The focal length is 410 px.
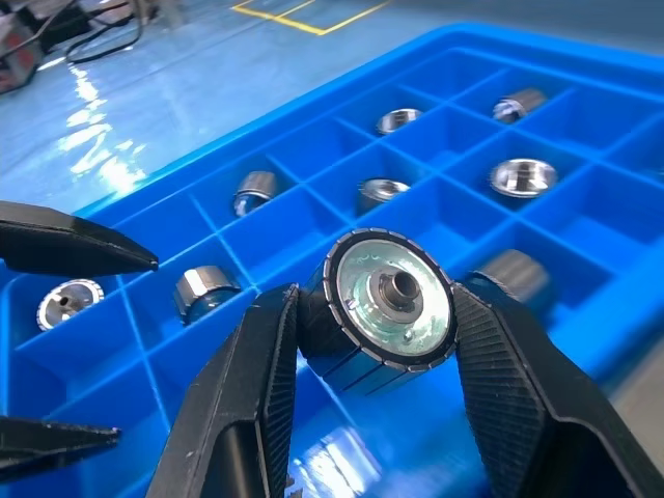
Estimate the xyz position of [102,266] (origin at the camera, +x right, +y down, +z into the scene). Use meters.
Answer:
(-0.083, 0.007, 0.150)

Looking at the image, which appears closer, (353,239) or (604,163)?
(353,239)

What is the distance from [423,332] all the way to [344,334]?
0.061ft

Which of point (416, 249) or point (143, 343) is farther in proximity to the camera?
point (143, 343)

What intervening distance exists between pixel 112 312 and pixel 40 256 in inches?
2.62

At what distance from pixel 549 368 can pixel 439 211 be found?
169 mm

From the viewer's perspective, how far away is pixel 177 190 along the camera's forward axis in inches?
9.34

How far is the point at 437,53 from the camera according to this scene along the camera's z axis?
11.31 inches

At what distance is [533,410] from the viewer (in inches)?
2.42

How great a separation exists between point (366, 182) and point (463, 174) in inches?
2.11

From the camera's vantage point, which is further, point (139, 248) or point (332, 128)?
point (332, 128)

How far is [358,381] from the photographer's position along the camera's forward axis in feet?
0.304

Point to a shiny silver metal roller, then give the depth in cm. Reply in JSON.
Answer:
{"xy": [385, 307], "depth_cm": 8.9}

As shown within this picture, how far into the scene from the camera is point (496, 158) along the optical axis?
0.231 meters

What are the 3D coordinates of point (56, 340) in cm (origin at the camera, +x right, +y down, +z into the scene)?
(-12.8, 4.4, 19.2)

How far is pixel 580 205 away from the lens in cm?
20.8

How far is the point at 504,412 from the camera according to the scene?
0.069 meters

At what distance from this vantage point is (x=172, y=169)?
0.233m
